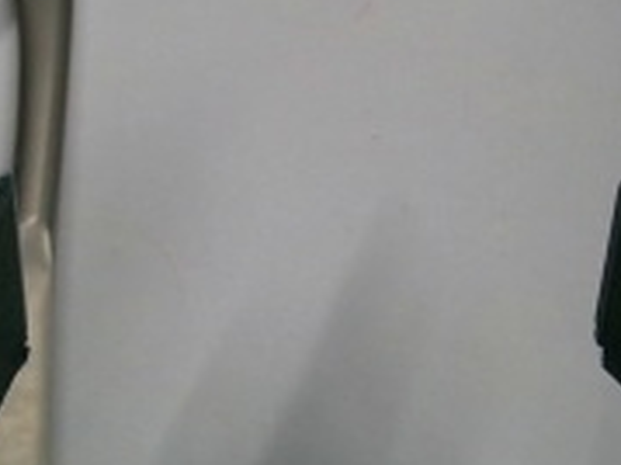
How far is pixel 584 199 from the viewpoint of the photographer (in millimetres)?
200

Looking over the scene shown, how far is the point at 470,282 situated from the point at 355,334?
32 millimetres

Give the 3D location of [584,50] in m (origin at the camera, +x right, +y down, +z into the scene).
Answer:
(0.083, -0.056, 0.232)

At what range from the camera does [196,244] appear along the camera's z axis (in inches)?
6.70

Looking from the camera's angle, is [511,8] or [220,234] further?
[511,8]

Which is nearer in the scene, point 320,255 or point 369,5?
point 320,255

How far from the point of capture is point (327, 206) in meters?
0.18

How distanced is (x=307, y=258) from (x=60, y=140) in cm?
6.4

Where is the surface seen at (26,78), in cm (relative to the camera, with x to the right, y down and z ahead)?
(-7.1, -3.8, 18.0)

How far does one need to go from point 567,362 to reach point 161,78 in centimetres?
12.0

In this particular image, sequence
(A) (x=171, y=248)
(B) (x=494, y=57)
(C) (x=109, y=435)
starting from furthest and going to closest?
(B) (x=494, y=57) → (A) (x=171, y=248) → (C) (x=109, y=435)

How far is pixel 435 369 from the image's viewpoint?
0.17 meters

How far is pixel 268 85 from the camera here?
0.20m

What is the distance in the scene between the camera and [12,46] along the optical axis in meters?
0.19

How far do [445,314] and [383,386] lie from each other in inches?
0.94

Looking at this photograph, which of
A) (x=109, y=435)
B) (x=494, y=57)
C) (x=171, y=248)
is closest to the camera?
(x=109, y=435)

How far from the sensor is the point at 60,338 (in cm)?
15.2

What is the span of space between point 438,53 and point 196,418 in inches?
5.03

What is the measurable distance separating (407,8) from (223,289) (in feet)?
0.37

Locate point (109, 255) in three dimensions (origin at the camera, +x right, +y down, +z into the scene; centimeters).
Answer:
(-4.5, 0.5, 16.5)

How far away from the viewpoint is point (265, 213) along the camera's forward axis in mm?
178

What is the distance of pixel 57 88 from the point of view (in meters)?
0.18

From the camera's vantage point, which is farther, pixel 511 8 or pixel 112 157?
pixel 511 8
